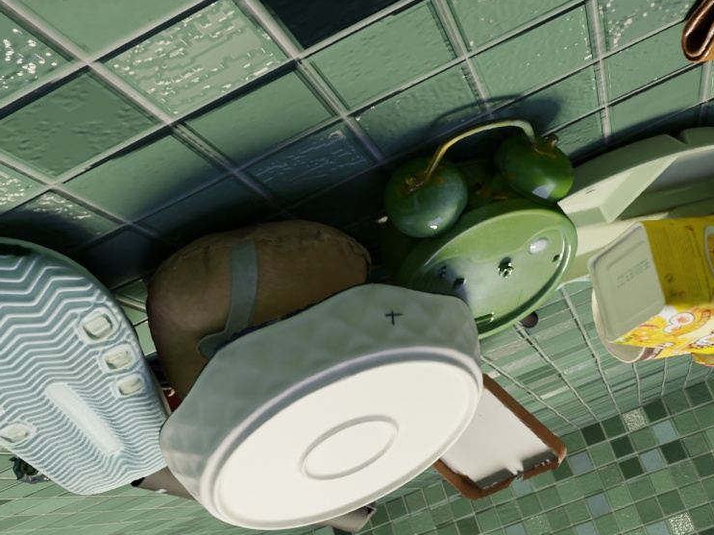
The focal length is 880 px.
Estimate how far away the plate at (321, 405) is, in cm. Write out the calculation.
Endpoints: (168, 468), (477, 330)
Physical size ≈ 20.3 cm
Size in pixels = sqrt((477 - 168)^2 + (468 - 330)^2) = 338 px
Distance = focal length * physical size / size in pixels = 880 * 20.3 / 338 = 52.9 cm
